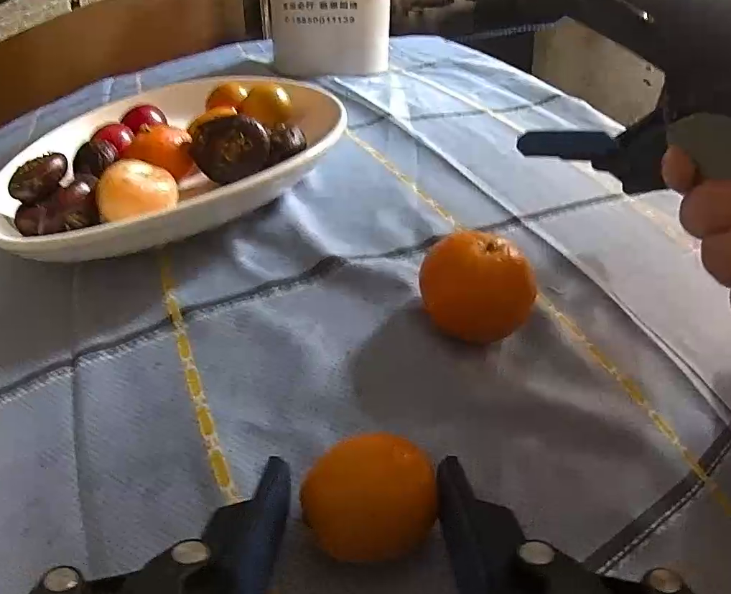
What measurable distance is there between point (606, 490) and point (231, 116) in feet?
0.835

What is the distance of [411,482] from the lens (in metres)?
0.100

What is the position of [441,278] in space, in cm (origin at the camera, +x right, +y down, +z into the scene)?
(2.8, -0.7, 16.1)

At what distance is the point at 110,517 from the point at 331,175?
23.0 cm

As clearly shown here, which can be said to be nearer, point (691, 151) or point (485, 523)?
point (485, 523)

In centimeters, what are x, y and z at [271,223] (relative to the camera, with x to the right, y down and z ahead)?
(-4.9, -4.0, 23.0)

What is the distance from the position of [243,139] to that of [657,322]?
239mm

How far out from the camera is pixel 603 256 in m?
0.229

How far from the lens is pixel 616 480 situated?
0.128 meters

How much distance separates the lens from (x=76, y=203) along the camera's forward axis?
187 millimetres

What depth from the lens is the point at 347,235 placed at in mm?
229

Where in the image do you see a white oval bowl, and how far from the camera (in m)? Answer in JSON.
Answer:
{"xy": [81, 242], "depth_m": 0.167}

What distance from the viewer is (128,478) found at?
0.126 metres

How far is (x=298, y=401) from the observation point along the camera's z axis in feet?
0.499

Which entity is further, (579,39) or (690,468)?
(579,39)

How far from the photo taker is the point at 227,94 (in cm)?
30.6

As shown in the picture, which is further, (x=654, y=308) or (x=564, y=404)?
(x=654, y=308)

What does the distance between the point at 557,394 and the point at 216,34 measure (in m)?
1.255
